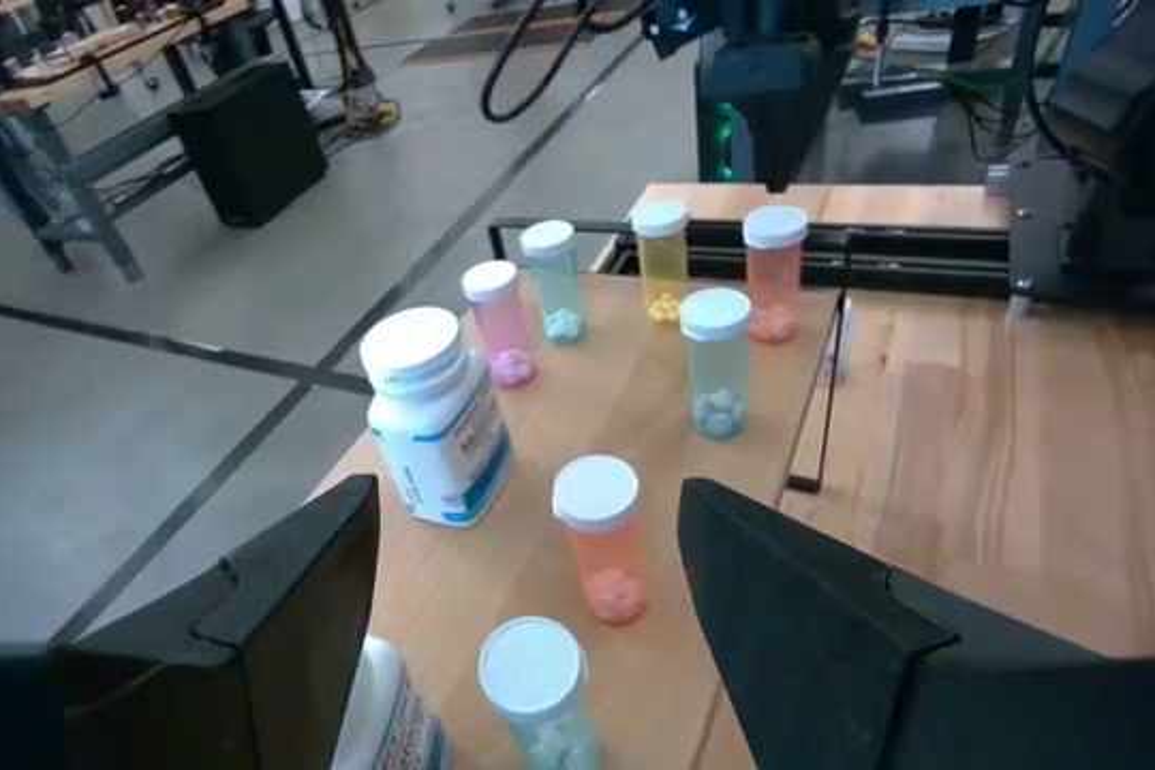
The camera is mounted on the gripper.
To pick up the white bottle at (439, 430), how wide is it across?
2.1in.

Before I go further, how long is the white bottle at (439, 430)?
3.6in.

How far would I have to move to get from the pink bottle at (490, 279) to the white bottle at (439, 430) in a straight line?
3.9in.

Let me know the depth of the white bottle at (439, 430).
10.2in.

